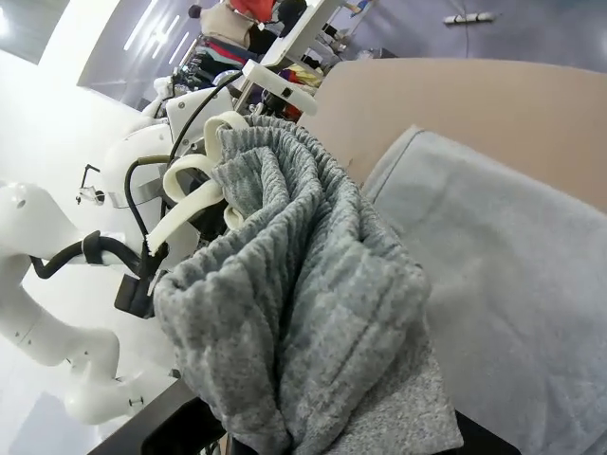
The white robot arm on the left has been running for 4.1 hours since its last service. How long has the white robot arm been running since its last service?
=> 4.1 hours
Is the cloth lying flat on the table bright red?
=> No, the cloth lying on the table is grey.
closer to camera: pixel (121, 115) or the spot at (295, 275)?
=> That's the spot at (295, 275).
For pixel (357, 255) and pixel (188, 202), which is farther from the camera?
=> Looks like pixel (188, 202).
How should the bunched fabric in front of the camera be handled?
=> Grip it firmly without snagging the knit.
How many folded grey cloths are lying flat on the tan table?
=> There is one folded grey cloth lying flat on the table.
